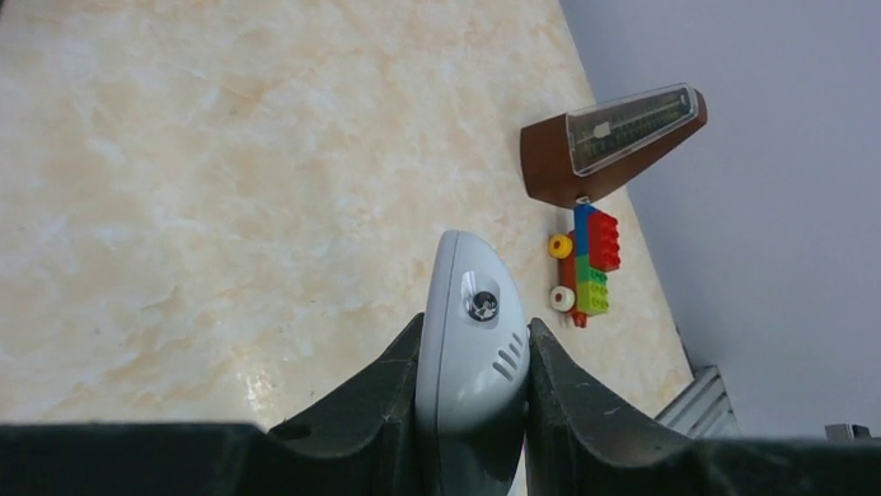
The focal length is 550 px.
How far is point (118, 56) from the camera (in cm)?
38.0
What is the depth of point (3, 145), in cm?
32.4
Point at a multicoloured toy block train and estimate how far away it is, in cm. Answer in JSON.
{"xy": [585, 249], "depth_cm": 63.0}
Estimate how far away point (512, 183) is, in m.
0.64
